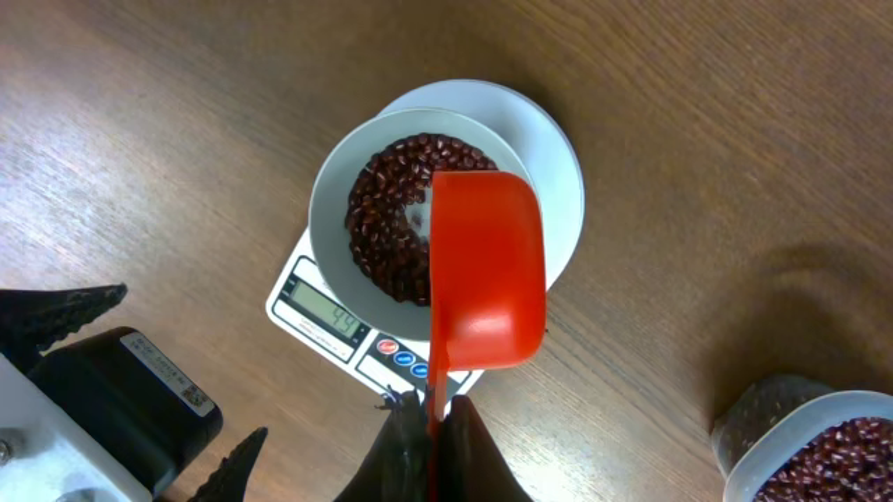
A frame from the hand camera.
required lateral move for the scale at (383, 360): left
jaw tip to the white bowl at (401, 320) distance (cm): 16.2
the scale at (383, 360) ahead of fingertips along the gripper's axis (cm): 18.8
